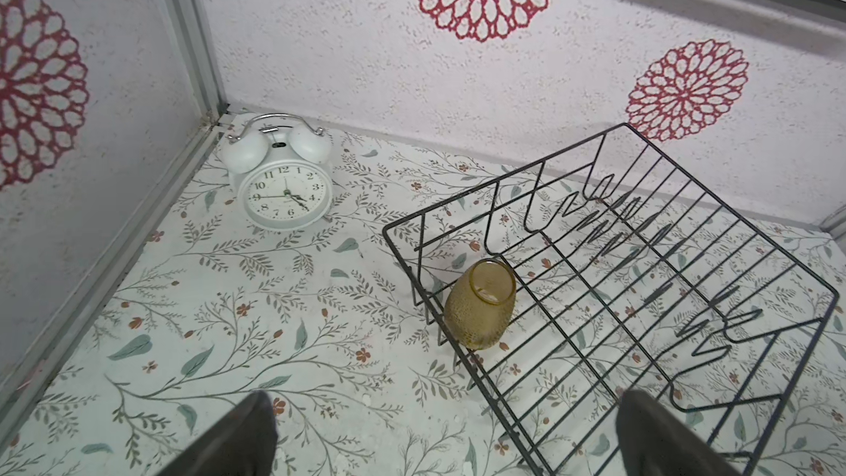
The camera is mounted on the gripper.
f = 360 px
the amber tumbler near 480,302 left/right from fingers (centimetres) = right: 2.2
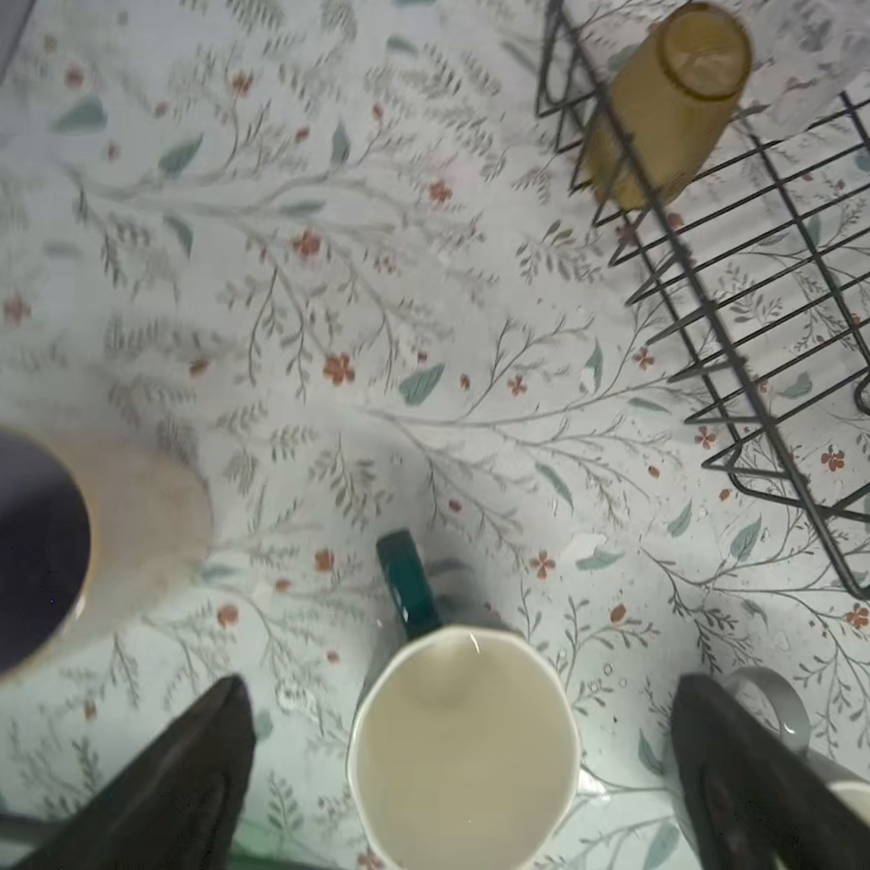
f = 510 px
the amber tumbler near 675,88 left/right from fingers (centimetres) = right: 9.3
